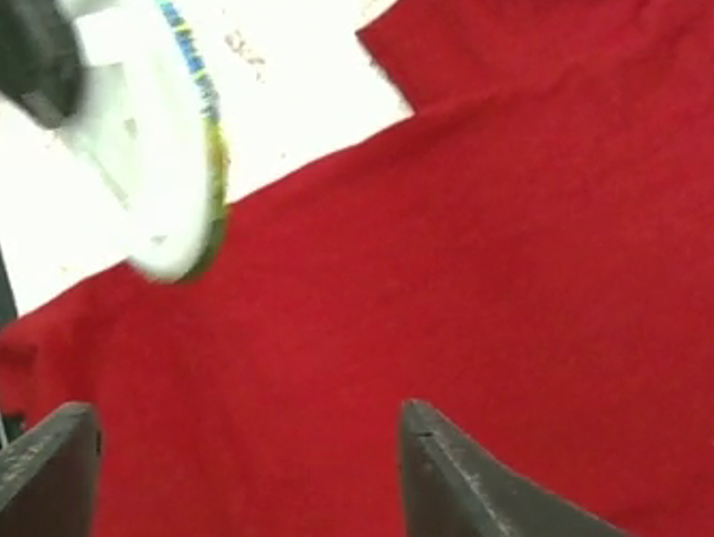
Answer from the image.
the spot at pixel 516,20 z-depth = 59.8 centimetres
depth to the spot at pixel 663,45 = 56.6 centimetres
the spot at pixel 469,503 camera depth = 9.7 centimetres
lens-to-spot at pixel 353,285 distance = 51.8 centimetres
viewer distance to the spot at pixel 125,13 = 10.2 centimetres
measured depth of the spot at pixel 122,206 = 11.2 centimetres
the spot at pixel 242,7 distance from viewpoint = 66.6 centimetres
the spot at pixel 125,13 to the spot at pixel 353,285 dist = 41.9 centimetres
